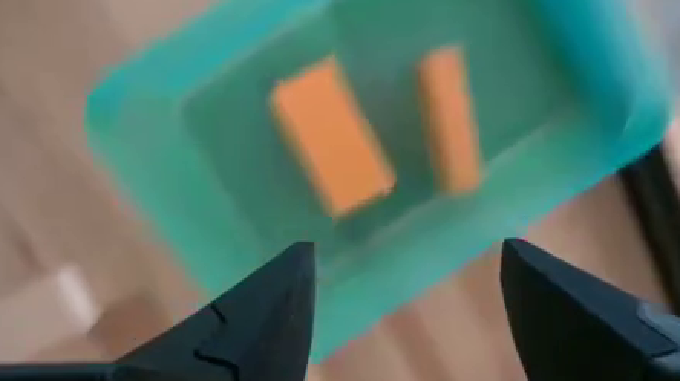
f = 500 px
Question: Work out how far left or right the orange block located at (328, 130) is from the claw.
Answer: 27 millimeters to the left

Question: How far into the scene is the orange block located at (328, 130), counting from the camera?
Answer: 208 millimeters

